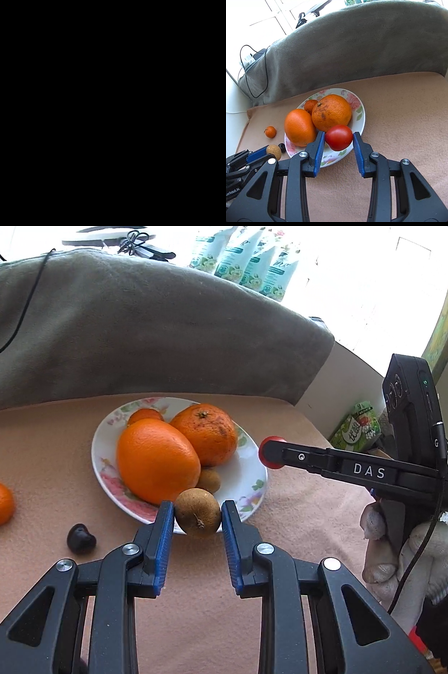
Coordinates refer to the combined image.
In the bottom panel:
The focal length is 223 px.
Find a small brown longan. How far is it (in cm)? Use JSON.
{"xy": [197, 512], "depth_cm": 11.5}
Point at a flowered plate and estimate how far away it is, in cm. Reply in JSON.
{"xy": [101, 459], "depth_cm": 18.4}
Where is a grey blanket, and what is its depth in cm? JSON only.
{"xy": [115, 336], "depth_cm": 20.4}
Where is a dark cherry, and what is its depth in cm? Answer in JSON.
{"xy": [81, 537], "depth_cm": 14.0}
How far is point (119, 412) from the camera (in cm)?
23.4
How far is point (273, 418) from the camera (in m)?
0.373
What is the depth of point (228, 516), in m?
0.105
